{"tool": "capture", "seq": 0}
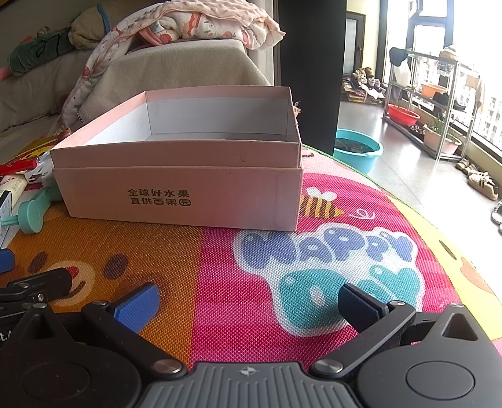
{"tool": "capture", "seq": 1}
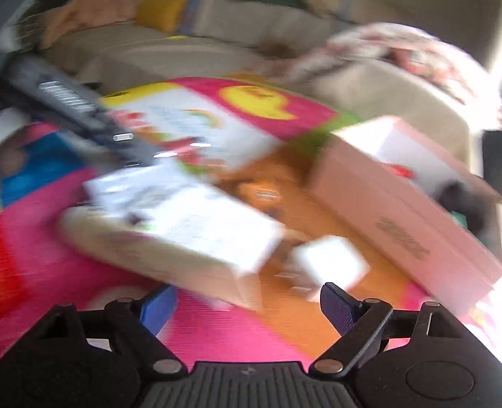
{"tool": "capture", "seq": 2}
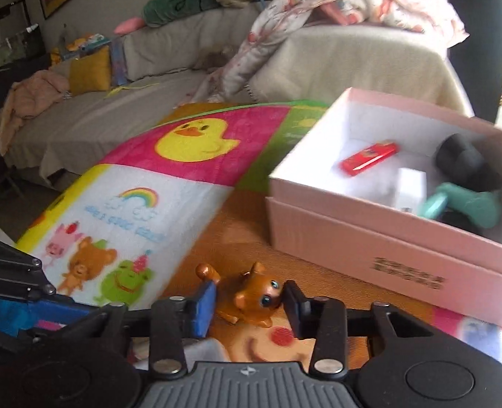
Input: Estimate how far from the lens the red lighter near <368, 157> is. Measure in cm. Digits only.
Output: 26.9
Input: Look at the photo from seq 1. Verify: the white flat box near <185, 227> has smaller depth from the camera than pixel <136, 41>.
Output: Yes
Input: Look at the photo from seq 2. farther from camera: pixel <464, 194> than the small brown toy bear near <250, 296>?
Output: Yes
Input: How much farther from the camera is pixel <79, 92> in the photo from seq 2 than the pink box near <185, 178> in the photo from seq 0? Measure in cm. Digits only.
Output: 117.0
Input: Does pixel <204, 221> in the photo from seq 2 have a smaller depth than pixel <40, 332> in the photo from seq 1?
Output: No
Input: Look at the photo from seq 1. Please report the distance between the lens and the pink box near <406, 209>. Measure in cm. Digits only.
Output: 19.6
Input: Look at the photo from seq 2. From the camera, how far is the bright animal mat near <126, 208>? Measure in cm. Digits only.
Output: 26.9
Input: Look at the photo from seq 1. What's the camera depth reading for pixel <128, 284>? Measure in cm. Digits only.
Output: 15.3
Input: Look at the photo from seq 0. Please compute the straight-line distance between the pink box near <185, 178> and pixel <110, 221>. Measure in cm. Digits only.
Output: 8.5
